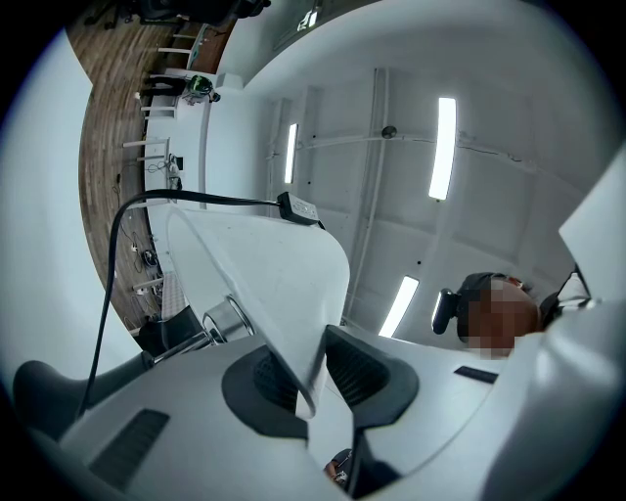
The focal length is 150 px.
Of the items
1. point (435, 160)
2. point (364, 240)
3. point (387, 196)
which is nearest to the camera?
point (435, 160)

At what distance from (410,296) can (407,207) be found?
4.684ft

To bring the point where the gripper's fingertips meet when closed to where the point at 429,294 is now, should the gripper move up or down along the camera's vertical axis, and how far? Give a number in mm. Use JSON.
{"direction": "down", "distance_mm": 714}

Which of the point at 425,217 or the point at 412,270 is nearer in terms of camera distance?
the point at 425,217

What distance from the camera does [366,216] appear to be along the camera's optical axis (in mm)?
2626

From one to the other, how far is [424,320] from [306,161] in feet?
13.91

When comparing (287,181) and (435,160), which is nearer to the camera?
(435,160)

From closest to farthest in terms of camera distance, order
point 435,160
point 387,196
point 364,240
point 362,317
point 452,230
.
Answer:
point 435,160 < point 452,230 < point 387,196 < point 364,240 < point 362,317

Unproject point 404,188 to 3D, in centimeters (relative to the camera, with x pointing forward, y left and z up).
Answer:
(212.7, -146.3, 104.5)

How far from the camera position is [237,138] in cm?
292.6

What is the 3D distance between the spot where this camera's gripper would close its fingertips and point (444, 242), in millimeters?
2726

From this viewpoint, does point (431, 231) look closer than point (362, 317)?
Yes

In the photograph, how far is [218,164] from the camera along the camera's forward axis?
2933 millimetres

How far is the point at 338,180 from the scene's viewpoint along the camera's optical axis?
9.177ft

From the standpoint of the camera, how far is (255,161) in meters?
3.48

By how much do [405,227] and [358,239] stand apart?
0.90 meters

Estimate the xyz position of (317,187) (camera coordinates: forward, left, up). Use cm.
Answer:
(317.3, -2.8, 144.5)

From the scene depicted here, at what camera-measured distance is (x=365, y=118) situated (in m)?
2.07

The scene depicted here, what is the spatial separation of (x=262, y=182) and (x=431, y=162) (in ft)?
12.99

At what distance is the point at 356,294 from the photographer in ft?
10.34

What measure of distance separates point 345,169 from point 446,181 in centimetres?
188.5

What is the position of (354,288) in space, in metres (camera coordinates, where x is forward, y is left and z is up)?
(3.036, -0.817, -0.788)

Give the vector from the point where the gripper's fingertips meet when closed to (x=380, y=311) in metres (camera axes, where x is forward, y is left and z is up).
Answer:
(2.734, -1.337, -1.223)

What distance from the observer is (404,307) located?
1.76 meters

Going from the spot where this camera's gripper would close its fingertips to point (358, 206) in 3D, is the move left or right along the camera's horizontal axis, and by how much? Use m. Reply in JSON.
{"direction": "right", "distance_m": 0.769}

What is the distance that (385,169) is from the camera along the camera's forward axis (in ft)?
7.33

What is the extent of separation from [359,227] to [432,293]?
5.962 feet
